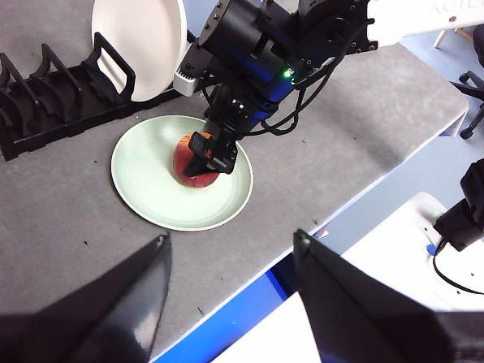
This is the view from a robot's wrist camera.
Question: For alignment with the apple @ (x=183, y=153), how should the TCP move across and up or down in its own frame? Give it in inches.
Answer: You'd move 2.7 inches to the left and 3.3 inches down.

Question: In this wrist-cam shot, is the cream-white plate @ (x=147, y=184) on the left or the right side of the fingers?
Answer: My answer: left.

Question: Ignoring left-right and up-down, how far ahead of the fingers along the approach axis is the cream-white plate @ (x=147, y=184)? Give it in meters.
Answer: Something like 0.357 meters.

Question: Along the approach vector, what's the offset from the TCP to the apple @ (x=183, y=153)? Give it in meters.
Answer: Around 0.357 meters to go.

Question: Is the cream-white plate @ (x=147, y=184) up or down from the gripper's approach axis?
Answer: It's down in the gripper's frame.

